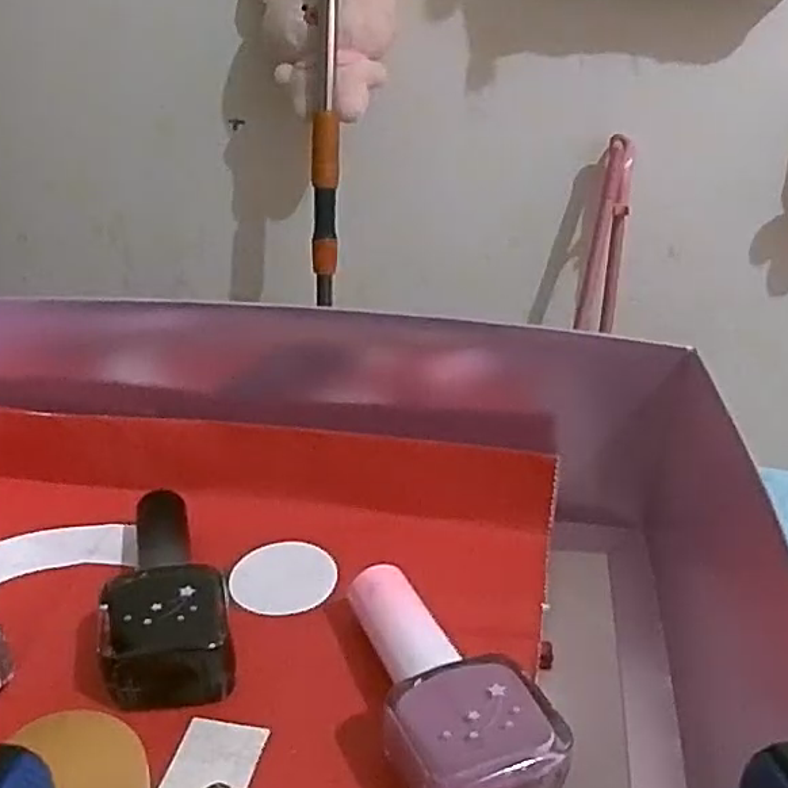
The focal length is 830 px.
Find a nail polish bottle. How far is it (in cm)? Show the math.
Position in the image: (161, 615)
Opposite edges: (99, 606), (225, 593)
Apparent size = sqrt((225 - 99)^2 + (606 - 593)^2) = 127 px
Real size: about 3.3 cm
Depth = focal length * real size / apparent size = 830 * 3.3 / 127 = 21.6 cm
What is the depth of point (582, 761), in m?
0.193
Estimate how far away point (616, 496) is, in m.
0.264
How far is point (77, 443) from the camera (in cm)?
27.2
